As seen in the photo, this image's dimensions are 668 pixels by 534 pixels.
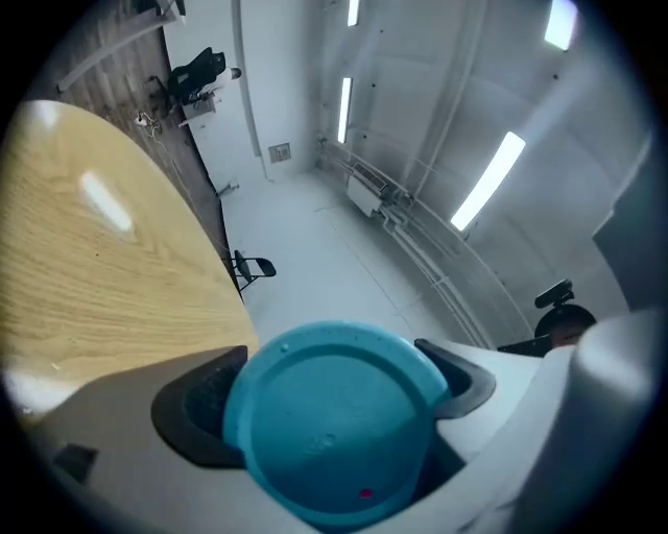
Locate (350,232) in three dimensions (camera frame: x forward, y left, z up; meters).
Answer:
(3.989, -0.433, 0.884)

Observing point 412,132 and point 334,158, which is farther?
point 334,158

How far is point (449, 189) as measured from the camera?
102.20 inches

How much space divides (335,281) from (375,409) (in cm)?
321.0

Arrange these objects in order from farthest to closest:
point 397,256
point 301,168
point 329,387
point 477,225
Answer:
point 301,168, point 397,256, point 477,225, point 329,387

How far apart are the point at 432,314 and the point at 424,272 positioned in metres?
0.92

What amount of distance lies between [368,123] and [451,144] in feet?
7.45

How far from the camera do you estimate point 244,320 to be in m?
0.41

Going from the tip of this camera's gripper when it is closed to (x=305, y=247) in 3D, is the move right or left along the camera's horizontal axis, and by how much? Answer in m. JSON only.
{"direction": "left", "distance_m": 0.671}

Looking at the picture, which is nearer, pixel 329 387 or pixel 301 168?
pixel 329 387

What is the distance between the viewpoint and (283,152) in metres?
4.54

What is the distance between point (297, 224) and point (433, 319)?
12.935 ft

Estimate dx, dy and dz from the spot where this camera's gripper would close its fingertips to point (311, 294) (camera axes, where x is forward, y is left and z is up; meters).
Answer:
(2.979, 0.443, -0.515)

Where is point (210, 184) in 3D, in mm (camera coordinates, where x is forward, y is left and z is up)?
(4094, 4083, 2736)

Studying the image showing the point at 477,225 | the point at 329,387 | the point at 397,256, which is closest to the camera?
the point at 329,387

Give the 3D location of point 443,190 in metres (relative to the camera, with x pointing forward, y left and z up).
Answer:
(2.722, -2.295, 1.594)

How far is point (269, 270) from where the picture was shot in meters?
2.48

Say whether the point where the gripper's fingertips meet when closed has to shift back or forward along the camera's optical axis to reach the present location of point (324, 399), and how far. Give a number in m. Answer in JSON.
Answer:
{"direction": "back", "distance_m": 0.036}

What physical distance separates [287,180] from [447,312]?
621.0 centimetres

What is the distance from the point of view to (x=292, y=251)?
357.5 centimetres

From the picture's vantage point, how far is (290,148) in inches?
178.44

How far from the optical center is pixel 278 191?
4.76 metres

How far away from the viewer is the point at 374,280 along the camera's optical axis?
3.33m

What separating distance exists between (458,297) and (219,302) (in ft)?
11.56

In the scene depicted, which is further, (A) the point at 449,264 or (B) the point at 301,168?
(B) the point at 301,168

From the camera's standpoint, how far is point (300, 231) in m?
3.92

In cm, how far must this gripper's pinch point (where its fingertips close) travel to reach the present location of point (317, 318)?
291.5
